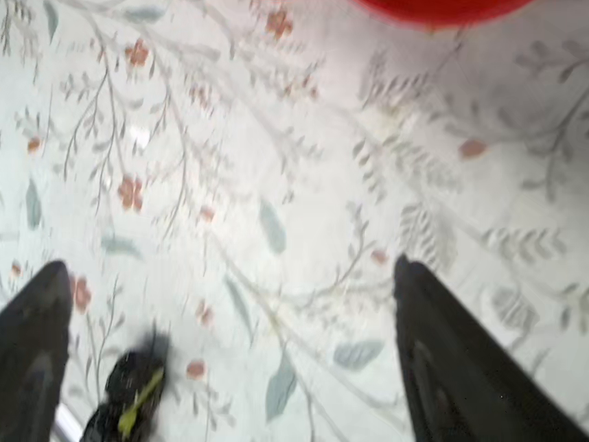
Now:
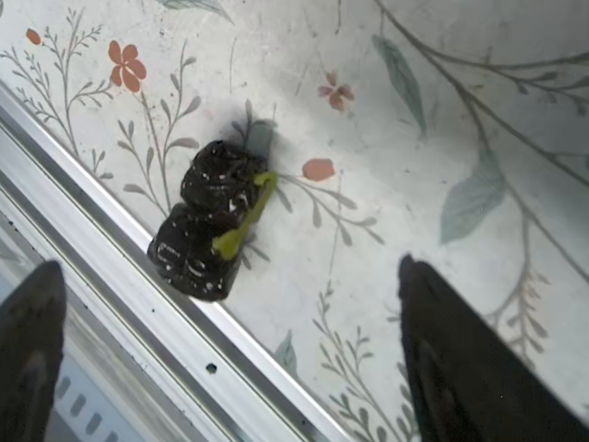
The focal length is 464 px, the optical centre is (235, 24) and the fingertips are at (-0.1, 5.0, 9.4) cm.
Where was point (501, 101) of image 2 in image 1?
[289, 319]
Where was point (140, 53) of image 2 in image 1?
[88, 283]
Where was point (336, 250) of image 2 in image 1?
[207, 433]
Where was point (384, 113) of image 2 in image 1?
[231, 328]
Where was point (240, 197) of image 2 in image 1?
[141, 389]
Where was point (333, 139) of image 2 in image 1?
[203, 347]
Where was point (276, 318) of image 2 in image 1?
out of view
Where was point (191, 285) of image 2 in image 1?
out of view
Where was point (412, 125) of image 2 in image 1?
[246, 336]
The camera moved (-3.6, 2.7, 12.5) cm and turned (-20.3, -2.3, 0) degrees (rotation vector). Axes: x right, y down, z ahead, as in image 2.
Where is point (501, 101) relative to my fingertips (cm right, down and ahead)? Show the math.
Same point in image 1: (289, 319)
Lens distortion: small
Without the rotation = (289, 319) rotated by (20.3, 2.3, 0) degrees = (299, 125)
Disparity in x = 299 − 501 = -202 px
Pixels from centre = 299 − 235 = 64 px
Depth = (focal length × move right − pixels from centre × move ahead) ÷ disparity = (464 × (-3.6) − 64 × 12.5) ÷ (-202) = (-1670.4 − 800) ÷ (-202) = -2470.4 ÷ (-202) = 12.2 cm
Right of the camera = (x − centre x) × depth ÷ focal length = (501 − 235) × 12.2 ÷ 464 = 7.0 cm
Down from the camera = (y − centre y) × depth ÷ focal length = (101 − 24) × 12.2 ÷ 464 = 2.0 cm
Offset = (right, down, depth) − fingertips = (7.0, 2.0, 12.2) − (-0.1, 5.0, 9.4) = (7.1, -3.0, 2.8) cm
Between the fingers? no
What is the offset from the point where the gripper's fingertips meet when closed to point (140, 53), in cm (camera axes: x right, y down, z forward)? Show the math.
Same point in image 1: (88, 283)
Lens distortion: small, but non-square pixels can throw off triangulation
Depth ≈ 17.5 cm
Right of the camera = (x − centre x) × depth ÷ focal length = (140 − 235) × 17.5 ÷ 464 = -3.6 cm
Down from the camera = (y − centre y) × depth ÷ focal length = (53 − 24) × 17.5 ÷ 464 = 1.1 cm
Offset = (right, down, depth) − fingertips = (-3.6, 1.1, 17.5) − (-0.1, 5.0, 9.4) = (-3.5, -3.9, 8.1) cm
Between the fingers? no
